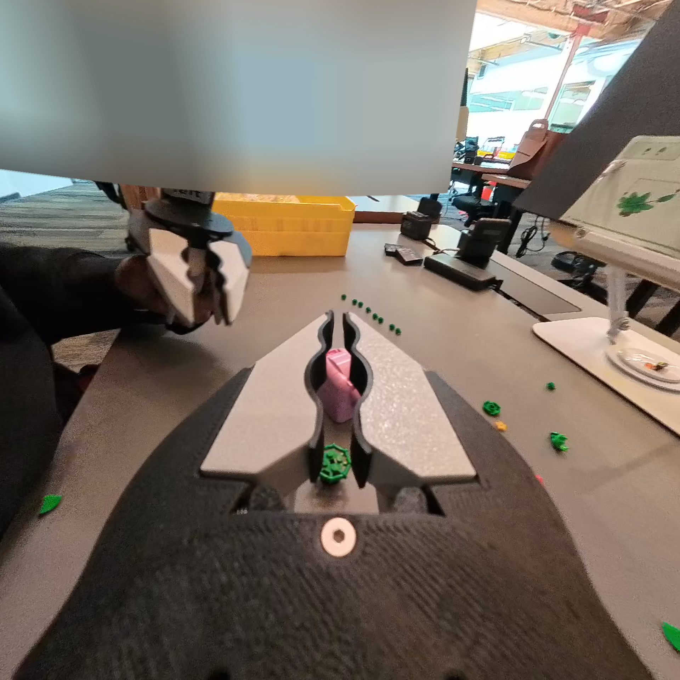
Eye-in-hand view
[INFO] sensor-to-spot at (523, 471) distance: 6.5 centimeters
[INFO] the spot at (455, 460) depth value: 6.7 centimeters
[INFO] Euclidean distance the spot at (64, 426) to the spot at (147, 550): 27.0 centimeters
